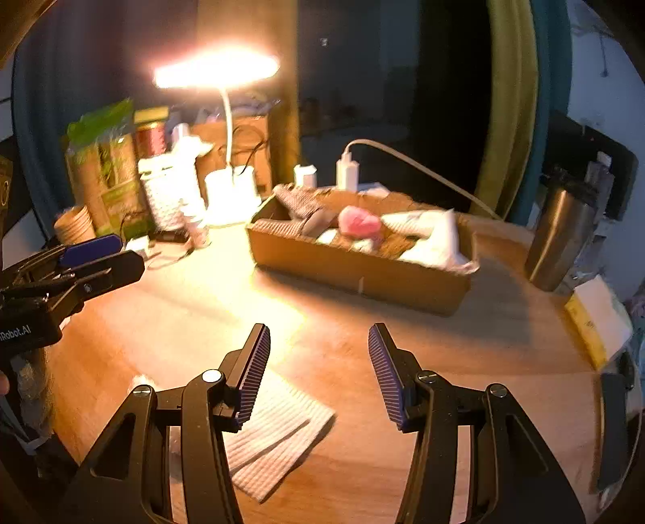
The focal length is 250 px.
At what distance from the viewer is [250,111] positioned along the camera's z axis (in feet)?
1.37

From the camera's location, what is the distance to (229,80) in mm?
251

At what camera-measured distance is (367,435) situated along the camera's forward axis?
0.16m

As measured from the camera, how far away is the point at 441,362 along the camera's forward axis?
0.682ft

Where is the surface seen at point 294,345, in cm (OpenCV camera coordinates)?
(-2.4, 8.0, 23.3)

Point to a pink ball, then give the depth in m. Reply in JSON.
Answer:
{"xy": [359, 221], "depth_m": 0.297}

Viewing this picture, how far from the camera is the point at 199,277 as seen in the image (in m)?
0.31

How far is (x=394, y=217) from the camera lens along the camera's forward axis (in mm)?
307

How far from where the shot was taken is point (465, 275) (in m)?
0.20

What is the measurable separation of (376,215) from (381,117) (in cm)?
59.6

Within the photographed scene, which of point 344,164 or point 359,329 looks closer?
point 359,329

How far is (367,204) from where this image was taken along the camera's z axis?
33.7 centimetres

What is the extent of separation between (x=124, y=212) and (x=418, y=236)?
0.48m

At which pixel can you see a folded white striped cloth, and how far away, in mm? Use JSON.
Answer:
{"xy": [278, 431], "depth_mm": 162}

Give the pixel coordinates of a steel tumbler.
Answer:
(562,237)

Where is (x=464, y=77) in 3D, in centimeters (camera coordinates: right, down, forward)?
(53.0, -68.1, 59.3)

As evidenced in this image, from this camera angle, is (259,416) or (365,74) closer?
(259,416)

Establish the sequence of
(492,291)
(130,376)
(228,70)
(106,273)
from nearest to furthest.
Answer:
(106,273)
(130,376)
(228,70)
(492,291)

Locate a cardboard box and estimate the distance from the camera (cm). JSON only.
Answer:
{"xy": [354, 274], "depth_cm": 26.0}

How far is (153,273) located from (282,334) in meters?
0.23

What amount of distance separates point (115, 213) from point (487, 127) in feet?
3.54
